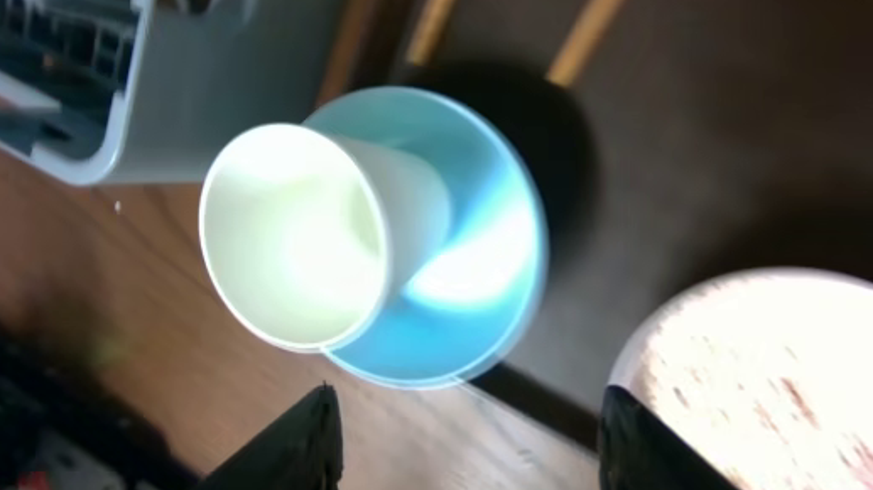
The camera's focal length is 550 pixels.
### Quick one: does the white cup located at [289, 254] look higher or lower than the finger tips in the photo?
higher

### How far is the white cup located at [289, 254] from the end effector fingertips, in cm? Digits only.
13

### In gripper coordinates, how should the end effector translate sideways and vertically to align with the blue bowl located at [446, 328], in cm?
left: 1, then down: 7

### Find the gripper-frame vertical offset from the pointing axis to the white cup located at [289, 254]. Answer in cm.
down: 2

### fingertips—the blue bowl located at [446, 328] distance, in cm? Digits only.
16

